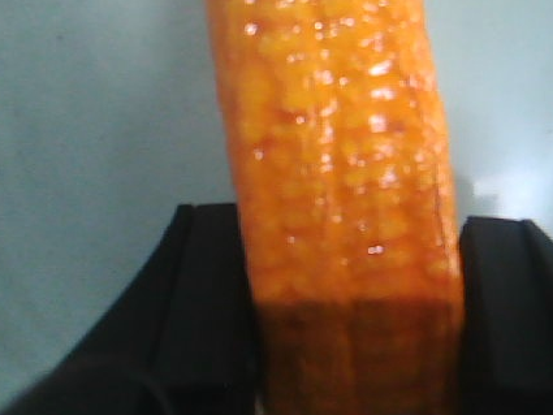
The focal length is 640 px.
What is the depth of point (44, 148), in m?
0.120
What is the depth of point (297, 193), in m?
0.089
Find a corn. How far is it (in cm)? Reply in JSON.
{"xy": [333, 111], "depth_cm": 8.9}
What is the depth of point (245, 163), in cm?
9.0
